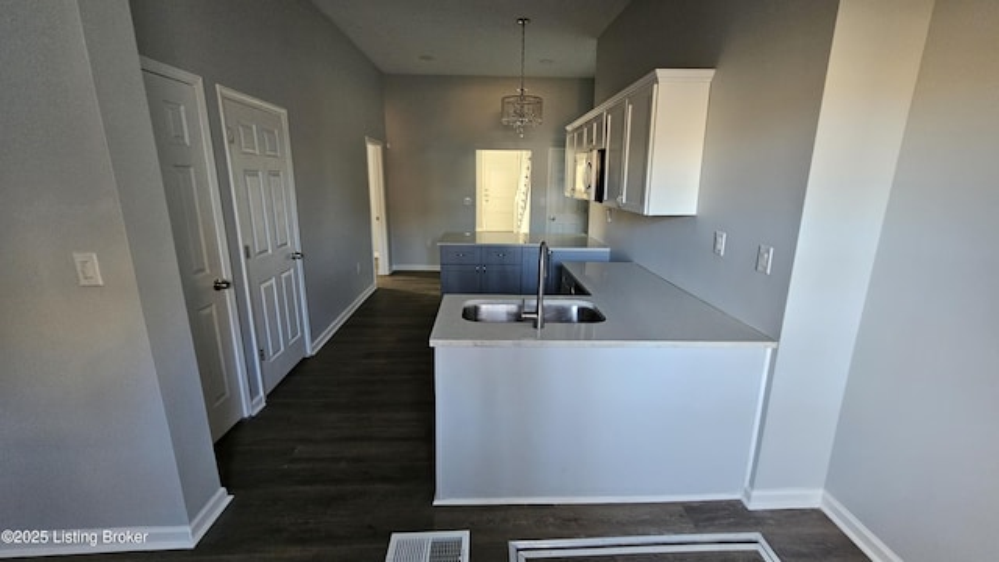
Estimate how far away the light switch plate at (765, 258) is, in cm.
183.3
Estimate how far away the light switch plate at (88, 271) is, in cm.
142.8
